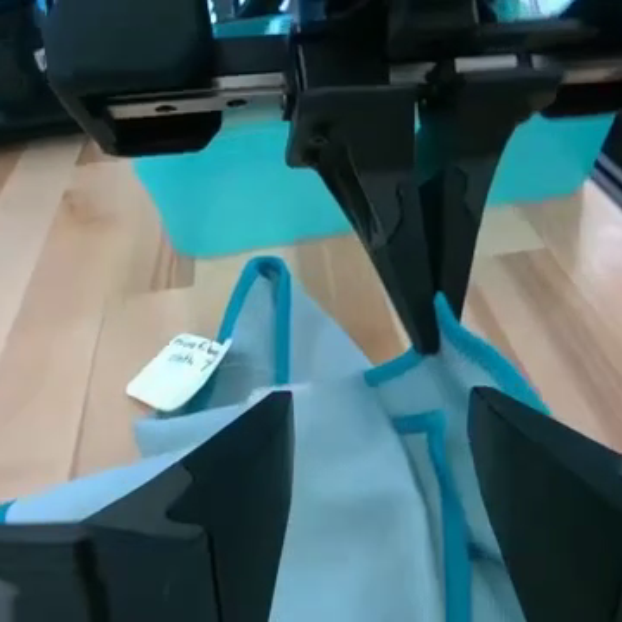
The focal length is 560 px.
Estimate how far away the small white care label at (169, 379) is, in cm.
22.8
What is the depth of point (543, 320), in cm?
24.4
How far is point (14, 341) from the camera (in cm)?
25.8
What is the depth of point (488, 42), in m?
0.152
